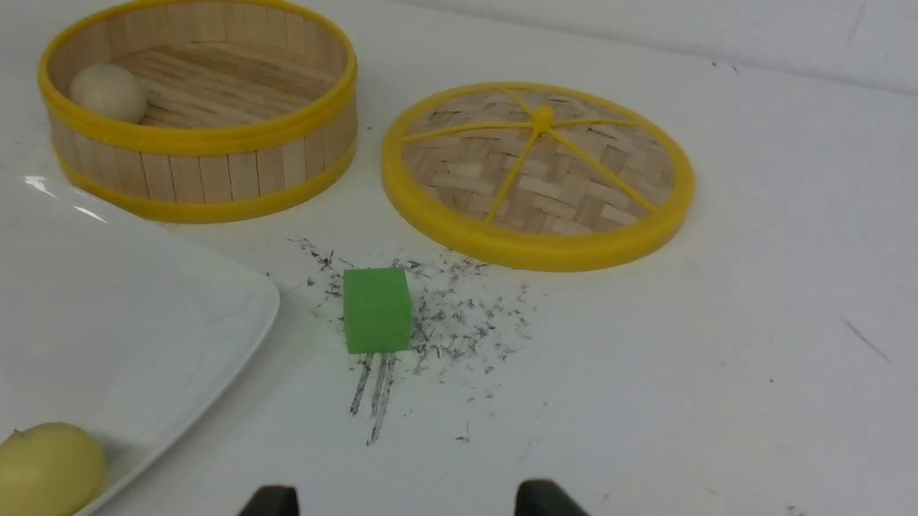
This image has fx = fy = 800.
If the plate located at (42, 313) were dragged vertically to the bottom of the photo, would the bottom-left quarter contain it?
yes
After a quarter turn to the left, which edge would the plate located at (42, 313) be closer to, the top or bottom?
bottom
